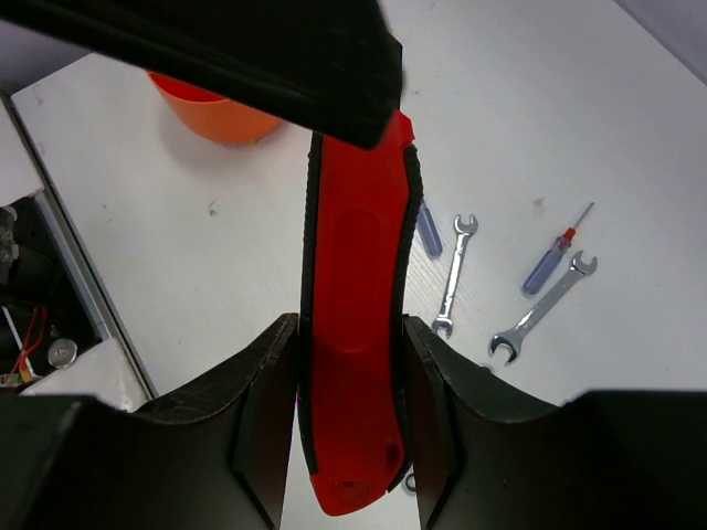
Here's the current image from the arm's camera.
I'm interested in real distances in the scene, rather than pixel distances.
Q: Quick check: how far is the point at (320, 407) from the point at (487, 128)?
A: 44.0 cm
Q: Find the depth of the point at (487, 128).
A: 49.3 cm
Q: Work out whether the point at (320, 407) or the point at (428, 167) is the more distant one.
A: The point at (428, 167)
Q: Compare the depth of the point at (314, 245) and the point at (475, 258). Which is farther?
A: The point at (475, 258)
